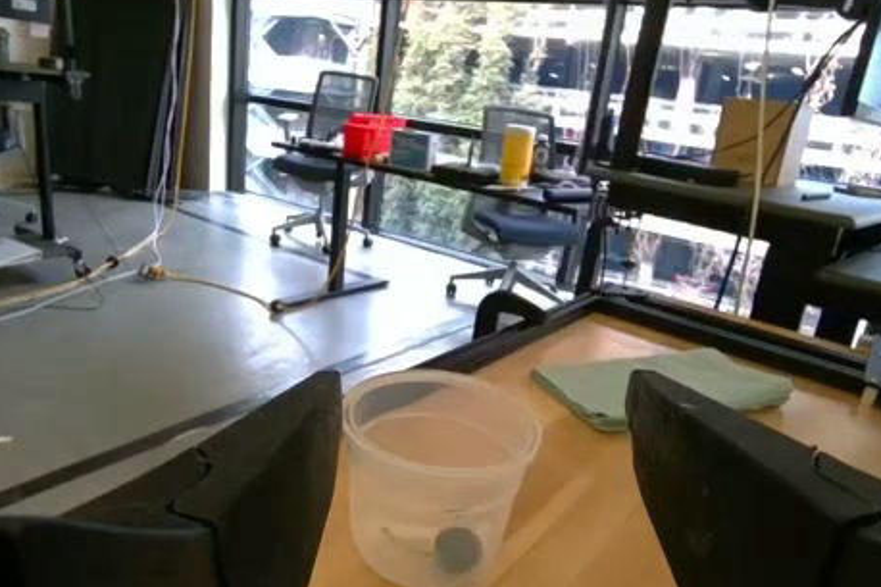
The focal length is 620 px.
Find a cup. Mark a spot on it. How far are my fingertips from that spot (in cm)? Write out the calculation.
Where the fingertips would meet: at (488, 403), depth ~ 11.0 cm
Cup: at (431, 478), depth ~ 28.8 cm
Forward = object depth - fingertip depth = 28.8 - 11.0 = 17.8 cm
Right of the fingertips ~ -1.0 cm
Down from the fingertips ~ 6.6 cm
Total distance = sqrt(forward**2 + right**2 + down**2) = sqrt(17.8**2 + (-1.0)**2 + 6.6**2) = 19.0 cm
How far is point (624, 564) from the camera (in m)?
0.37
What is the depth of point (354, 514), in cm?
33.7
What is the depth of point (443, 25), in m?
3.70
